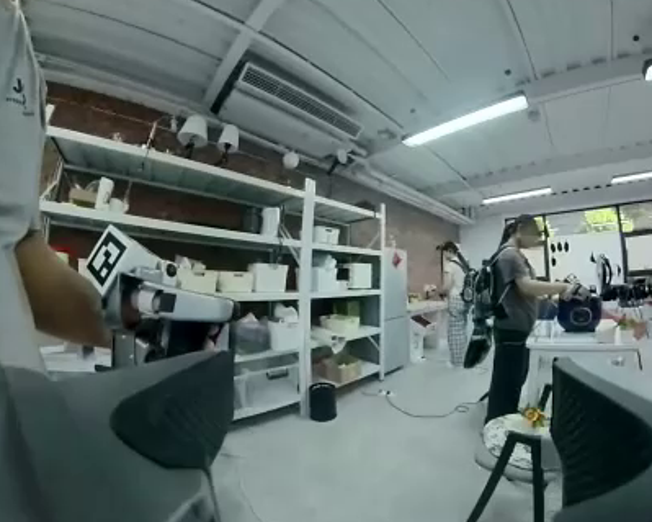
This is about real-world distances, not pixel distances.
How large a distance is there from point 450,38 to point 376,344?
2964mm

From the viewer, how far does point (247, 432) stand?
1695mm

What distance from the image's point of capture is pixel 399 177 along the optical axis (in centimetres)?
392.8

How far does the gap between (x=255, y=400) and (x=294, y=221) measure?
1.742 meters

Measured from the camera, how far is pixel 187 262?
1.626 meters

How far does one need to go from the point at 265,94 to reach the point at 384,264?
6.743 feet

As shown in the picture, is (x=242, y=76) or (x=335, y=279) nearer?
(x=242, y=76)

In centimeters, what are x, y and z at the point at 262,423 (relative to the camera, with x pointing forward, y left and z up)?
(183.9, 54.9, -127.5)

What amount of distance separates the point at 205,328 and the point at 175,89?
290.5 cm

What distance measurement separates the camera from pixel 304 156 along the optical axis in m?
2.749

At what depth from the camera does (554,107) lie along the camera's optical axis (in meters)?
1.540

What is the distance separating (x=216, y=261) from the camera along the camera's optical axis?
7.396 ft

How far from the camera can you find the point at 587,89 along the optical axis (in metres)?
1.004

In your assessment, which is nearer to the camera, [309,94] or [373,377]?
[309,94]

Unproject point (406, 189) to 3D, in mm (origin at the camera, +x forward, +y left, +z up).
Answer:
(3385, -1149, 1059)

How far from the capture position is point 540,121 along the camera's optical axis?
1.829 meters

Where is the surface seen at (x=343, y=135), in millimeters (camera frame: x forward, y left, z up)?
(2362, -145, 1288)

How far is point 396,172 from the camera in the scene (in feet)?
12.283

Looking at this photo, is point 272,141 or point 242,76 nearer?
point 242,76

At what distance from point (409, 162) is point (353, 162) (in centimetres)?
104.9

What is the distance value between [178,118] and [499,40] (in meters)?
2.832
